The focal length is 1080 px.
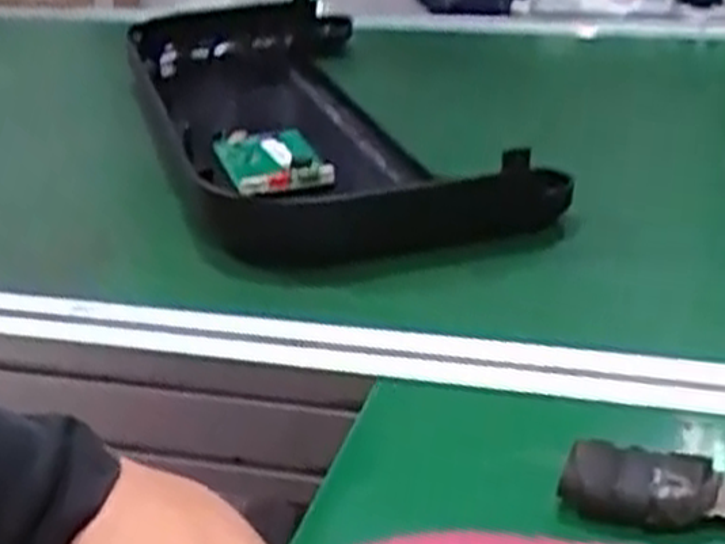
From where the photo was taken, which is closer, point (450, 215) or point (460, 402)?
point (460, 402)

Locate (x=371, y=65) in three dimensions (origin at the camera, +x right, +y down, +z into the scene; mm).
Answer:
(8, -194, 1029)

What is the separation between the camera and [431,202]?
0.60 metres

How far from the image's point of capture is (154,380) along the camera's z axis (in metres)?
0.54

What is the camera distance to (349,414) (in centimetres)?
49.5

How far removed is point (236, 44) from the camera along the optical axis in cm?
101.8

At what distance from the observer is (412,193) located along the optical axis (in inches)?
23.81

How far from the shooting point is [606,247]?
59.6cm

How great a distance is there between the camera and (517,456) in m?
0.44

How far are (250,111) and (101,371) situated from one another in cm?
43.9

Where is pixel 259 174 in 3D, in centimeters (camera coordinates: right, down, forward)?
(-6.7, -6.4, 71.6)

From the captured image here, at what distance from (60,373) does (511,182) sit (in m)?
0.26

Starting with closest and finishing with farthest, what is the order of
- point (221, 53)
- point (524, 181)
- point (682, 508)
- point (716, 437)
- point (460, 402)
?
point (682, 508) → point (716, 437) → point (460, 402) → point (524, 181) → point (221, 53)

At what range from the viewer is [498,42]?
0.99 m

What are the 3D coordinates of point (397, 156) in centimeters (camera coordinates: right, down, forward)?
(2.3, -7.5, 71.3)

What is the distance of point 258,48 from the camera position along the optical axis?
1.03 m

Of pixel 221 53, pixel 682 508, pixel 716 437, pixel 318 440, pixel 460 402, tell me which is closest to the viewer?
pixel 682 508

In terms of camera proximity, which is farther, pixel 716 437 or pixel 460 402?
pixel 460 402

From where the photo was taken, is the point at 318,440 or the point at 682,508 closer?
the point at 682,508

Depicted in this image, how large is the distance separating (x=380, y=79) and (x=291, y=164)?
1.012 feet

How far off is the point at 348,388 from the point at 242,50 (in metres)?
0.60

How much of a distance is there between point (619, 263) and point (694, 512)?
23.2 centimetres
